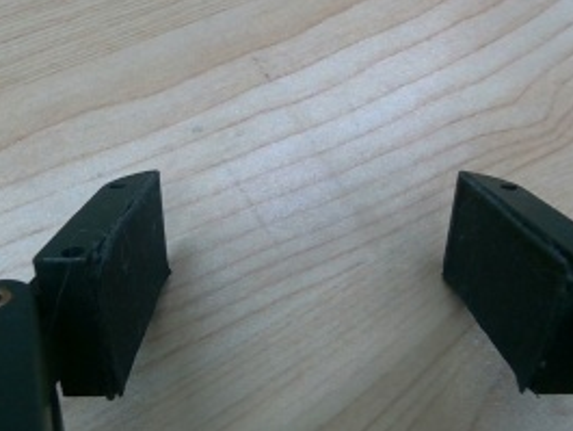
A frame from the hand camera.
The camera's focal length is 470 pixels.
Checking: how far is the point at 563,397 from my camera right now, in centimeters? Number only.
9.4

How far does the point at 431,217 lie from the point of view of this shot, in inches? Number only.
4.4

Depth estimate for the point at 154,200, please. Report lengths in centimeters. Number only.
9.1

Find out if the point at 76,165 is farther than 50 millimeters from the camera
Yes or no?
Yes.

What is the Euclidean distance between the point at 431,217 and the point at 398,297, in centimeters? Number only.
2.2

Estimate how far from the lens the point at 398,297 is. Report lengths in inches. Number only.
4.1

